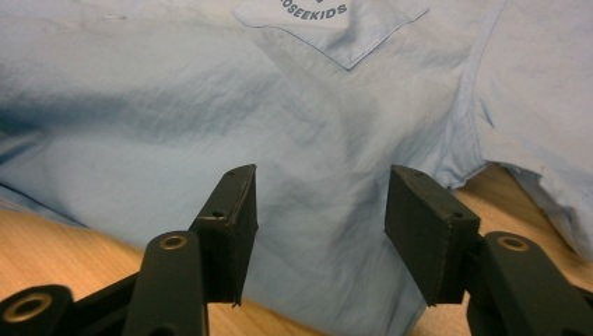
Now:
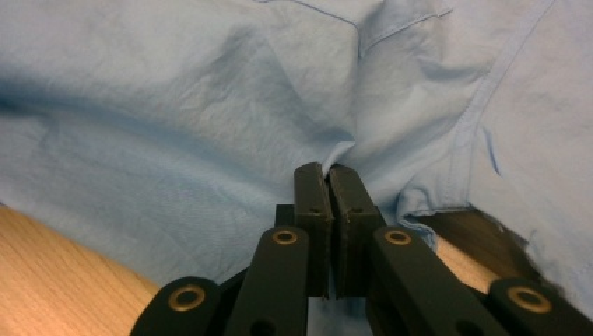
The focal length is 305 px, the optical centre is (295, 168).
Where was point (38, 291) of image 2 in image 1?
[75, 258]
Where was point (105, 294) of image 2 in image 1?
[127, 259]
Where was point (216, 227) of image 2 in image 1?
hidden
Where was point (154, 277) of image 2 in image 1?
hidden
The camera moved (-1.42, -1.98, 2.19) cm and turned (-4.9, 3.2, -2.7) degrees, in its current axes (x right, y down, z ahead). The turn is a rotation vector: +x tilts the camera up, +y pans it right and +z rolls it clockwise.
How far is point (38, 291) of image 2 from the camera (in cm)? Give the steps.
In image 1: (75, 258)
Lens distortion: small
Corrected for the turn = (75, 258) rotated by (4.9, -3.2, 2.7) degrees = (49, 223)
Shift in y = 223 - 291 = -68 px
Pixels from centre = 223 - 168 = 55 px
Depth = (focal length * move down - pixels from centre * move ahead) / shift = (305 * (-1.98) - 55 * 2.19) / (-68) = (-603.9 - 120.45) / (-68) = -724.35 / (-68) = 10.7 cm
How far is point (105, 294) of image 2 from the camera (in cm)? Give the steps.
In image 1: (127, 259)
Lens distortion: small
Corrected for the turn = (127, 259) rotated by (4.9, -3.2, 2.7) degrees = (104, 225)
Shift in y = 225 - 294 = -69 px
Pixels from centre = 225 - 168 = 57 px
Depth = (focal length * move down - pixels from centre * move ahead) / shift = (305 * (-1.98) - 57 * 2.19) / (-69) = (-603.9 - 124.83) / (-69) = -728.73 / (-69) = 10.6 cm
